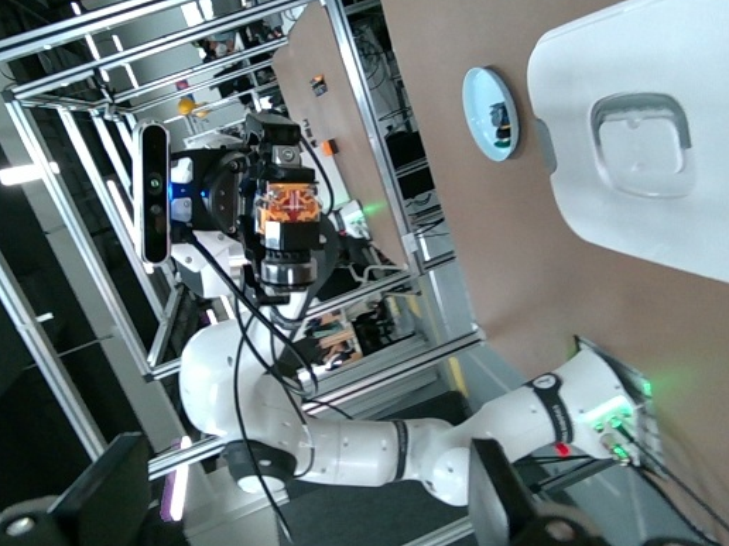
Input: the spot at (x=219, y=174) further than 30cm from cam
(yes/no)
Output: Yes
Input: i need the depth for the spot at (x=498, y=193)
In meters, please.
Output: The camera is 1.182m from the spot at (x=498, y=193).
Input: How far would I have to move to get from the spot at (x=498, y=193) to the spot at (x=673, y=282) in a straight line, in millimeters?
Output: The distance is about 485mm.
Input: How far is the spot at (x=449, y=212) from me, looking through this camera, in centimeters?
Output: Looks like 152.5cm.
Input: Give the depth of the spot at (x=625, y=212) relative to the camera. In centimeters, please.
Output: Its depth is about 54.5cm.
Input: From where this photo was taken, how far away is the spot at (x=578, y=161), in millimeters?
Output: I'd say 585mm.
